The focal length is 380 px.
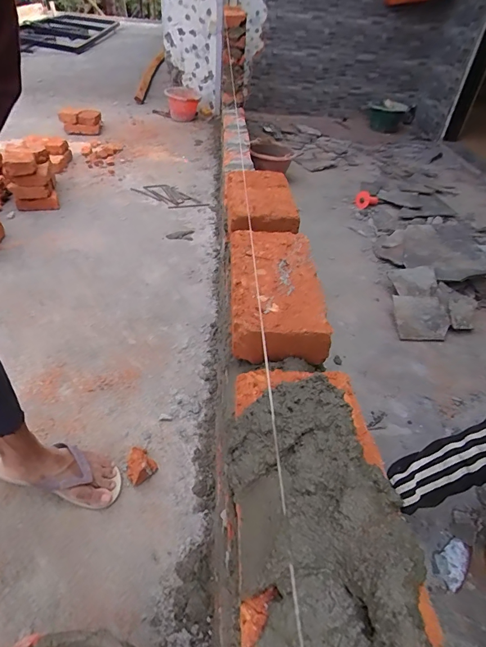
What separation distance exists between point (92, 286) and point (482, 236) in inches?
62.16

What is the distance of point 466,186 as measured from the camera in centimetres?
207.5

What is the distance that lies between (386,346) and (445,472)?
22.42 inches

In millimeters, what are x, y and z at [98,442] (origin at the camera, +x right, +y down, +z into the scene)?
(-316, 261, 819)

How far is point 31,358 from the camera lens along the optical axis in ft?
3.197

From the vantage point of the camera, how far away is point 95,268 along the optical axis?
128.4 centimetres

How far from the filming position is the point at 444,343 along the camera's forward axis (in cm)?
111.4

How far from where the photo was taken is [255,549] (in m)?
0.214

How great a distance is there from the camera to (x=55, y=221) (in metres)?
1.555

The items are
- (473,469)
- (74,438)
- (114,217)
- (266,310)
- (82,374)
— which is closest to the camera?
(266,310)

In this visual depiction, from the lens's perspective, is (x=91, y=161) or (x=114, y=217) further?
(x=91, y=161)

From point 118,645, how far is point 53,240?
133.5 centimetres

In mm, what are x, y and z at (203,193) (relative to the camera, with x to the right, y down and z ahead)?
(-192, -631, 1819)

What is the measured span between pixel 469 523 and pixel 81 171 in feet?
6.832

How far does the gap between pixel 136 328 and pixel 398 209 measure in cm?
136.6

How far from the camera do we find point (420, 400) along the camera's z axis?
95.4 centimetres

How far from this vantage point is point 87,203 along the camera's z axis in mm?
1664

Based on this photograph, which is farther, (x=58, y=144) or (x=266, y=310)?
(x=58, y=144)

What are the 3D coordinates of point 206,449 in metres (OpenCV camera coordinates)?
(-0.081, 0.277, 0.824)

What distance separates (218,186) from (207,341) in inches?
42.38

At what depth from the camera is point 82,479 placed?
28.25 inches

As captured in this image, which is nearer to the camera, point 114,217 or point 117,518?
point 117,518

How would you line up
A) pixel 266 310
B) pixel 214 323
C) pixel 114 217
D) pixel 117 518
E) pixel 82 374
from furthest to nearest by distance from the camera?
pixel 114 217 > pixel 214 323 > pixel 82 374 > pixel 117 518 > pixel 266 310
